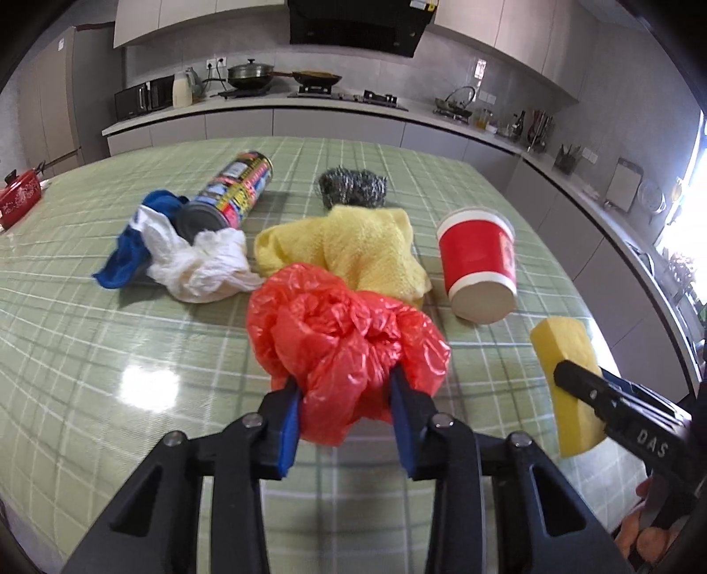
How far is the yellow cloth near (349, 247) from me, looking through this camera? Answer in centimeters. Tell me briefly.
The distance from the camera to the yellow cloth near (349, 247) is 16.4 centimeters.
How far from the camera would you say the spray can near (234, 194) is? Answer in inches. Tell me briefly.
Measured from the camera, the spray can near (234, 194) is 7.8 inches away.
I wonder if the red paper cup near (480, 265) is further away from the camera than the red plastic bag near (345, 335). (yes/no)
Yes.
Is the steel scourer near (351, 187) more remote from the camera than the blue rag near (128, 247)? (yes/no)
Yes.
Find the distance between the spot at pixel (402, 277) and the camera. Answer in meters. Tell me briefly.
From the viewpoint of this photo, the spot at pixel (402, 277) is 0.159 meters away.
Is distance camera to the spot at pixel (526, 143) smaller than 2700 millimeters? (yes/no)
Yes.
